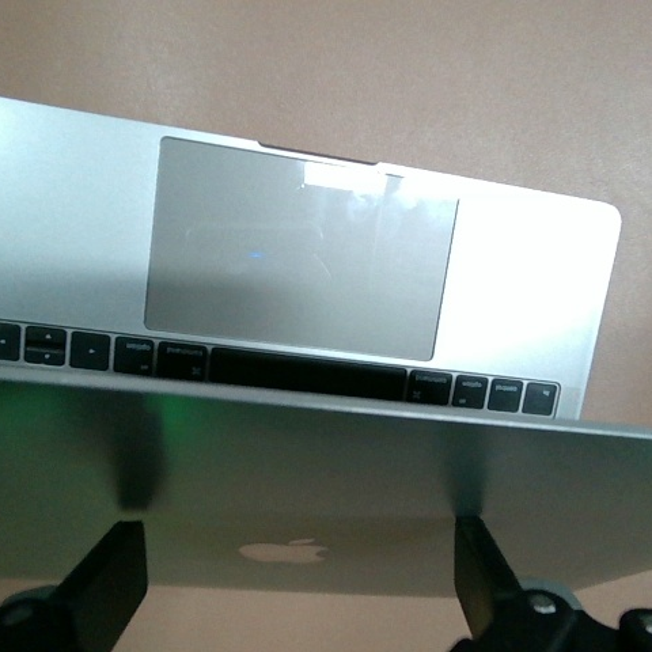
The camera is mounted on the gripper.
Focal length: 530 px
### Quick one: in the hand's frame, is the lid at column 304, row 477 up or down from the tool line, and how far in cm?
Up: 3.1cm.

